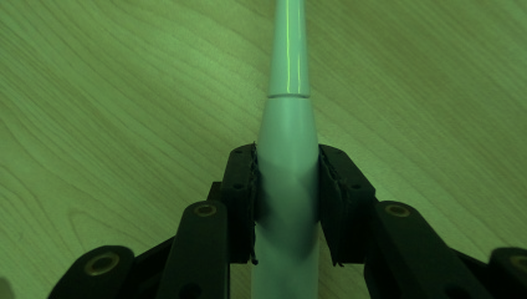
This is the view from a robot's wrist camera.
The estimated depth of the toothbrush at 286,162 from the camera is 87mm.
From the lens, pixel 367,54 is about 127mm away.
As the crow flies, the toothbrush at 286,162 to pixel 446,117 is 88mm.
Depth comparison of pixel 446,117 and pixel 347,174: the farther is pixel 446,117.
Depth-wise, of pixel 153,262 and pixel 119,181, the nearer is pixel 153,262.
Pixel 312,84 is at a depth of 128mm.
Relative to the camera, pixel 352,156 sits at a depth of 125mm.
